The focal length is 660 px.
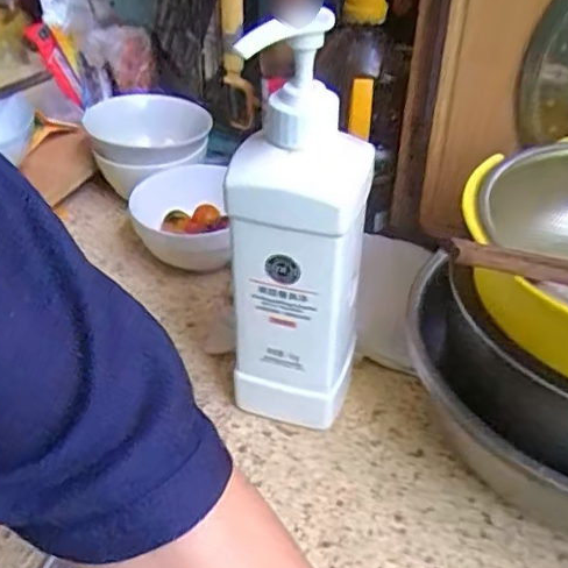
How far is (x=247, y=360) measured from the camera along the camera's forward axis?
1.566 feet

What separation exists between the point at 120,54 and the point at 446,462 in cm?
57.3

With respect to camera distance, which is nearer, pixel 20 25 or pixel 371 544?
pixel 371 544

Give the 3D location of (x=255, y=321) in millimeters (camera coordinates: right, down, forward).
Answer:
(-19, 26, 450)

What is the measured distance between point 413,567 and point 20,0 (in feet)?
2.538

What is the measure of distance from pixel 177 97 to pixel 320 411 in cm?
42.4

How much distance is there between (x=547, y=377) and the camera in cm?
36.8

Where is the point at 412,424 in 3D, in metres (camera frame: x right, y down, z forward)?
(0.099, 0.108, 0.512)

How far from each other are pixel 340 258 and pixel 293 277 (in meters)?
0.032

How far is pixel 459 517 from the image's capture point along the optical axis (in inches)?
17.53

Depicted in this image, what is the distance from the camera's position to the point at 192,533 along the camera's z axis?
10.10 inches

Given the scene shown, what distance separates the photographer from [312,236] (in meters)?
0.389

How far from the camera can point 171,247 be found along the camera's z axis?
0.627 meters

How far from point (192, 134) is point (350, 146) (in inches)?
13.86

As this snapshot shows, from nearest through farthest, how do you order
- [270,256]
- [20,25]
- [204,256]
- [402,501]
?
1. [270,256]
2. [402,501]
3. [204,256]
4. [20,25]

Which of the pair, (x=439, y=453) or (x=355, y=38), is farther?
(x=355, y=38)

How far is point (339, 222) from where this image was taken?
379 millimetres

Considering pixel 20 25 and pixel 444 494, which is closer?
pixel 444 494

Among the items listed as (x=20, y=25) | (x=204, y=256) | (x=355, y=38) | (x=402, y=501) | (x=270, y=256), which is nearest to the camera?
(x=270, y=256)

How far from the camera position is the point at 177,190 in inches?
26.45

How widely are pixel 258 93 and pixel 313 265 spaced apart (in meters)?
0.358

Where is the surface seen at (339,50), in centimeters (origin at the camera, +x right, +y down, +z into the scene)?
(4.8, -20.4, 58.2)

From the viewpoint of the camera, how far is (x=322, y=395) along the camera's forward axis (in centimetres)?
47.0
